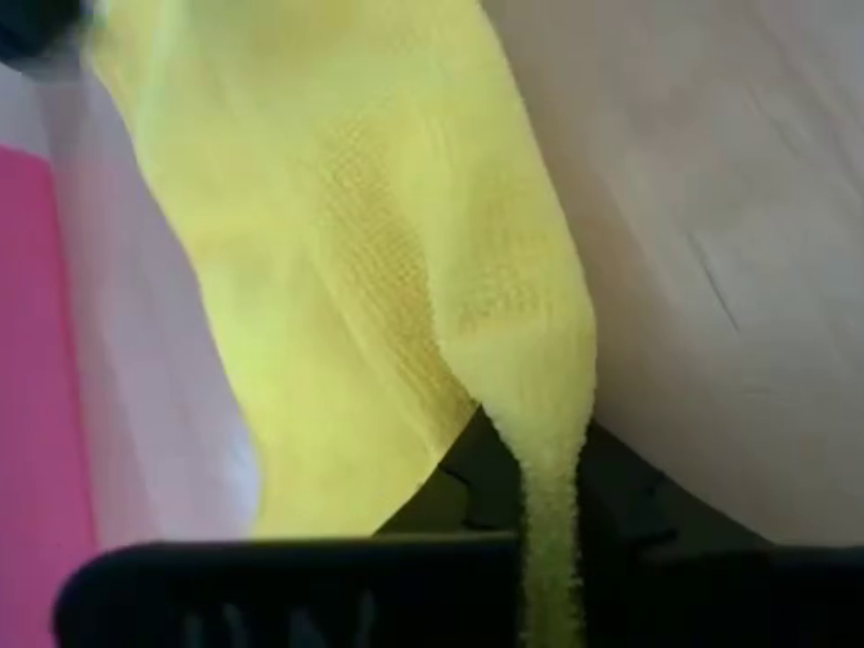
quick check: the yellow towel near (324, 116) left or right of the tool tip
Left
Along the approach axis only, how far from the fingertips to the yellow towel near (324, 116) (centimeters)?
Approx. 4.0 cm
